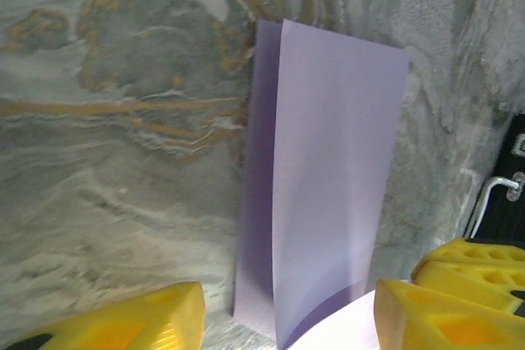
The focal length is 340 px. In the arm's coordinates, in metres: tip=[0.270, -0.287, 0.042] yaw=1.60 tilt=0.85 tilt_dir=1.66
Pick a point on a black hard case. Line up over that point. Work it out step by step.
Black hard case: at (522, 179)
Going straight down, the gripper lands at: (222, 257)
Offset right in the image: about 0.404 m
Offset up in the image: about -0.098 m (measured parallel to the ground, though from here the point appears above the landing spot)
Image right, in the arm's axes = (cos(yaw), sin(yaw)) = (cos(1.60), sin(1.60)) = (-0.029, 1.000)
Image up, in the arm's axes = (-sin(yaw), cos(yaw)) = (-1.000, -0.029)
Move = offset right * image right + offset up * image up = 0.404 * (-0.029, 1.000) + (-0.098) * (-1.000, -0.029) = (0.086, 0.407) m
New position = tip + move = (0.270, -0.287) + (0.086, 0.407) = (0.356, 0.120) m
Distance to move = sqrt(0.086^2 + 0.407^2) = 0.416 m
Lined up before the move (within 0.02 m)? 0.416 >= 0.02, so no
